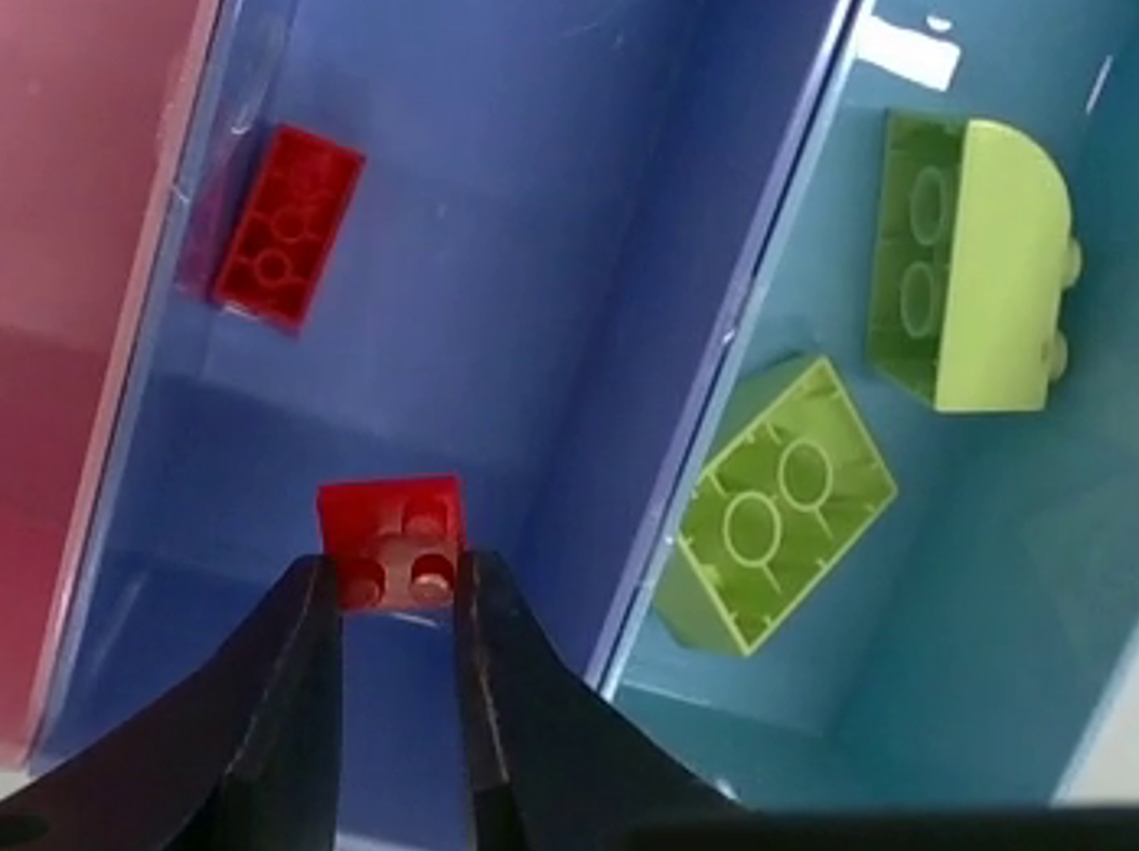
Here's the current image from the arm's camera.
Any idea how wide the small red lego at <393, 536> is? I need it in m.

about 0.016 m

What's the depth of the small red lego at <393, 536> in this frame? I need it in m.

about 0.147 m

